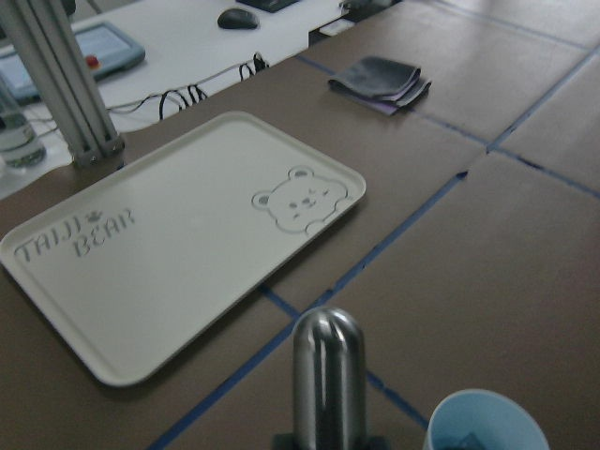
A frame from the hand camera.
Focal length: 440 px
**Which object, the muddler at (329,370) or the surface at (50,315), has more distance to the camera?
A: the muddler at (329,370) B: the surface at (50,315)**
B

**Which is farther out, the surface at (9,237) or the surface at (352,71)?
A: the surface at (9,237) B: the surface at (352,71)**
B

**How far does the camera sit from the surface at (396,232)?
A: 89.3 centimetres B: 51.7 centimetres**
B

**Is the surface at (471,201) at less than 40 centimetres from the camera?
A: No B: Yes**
A

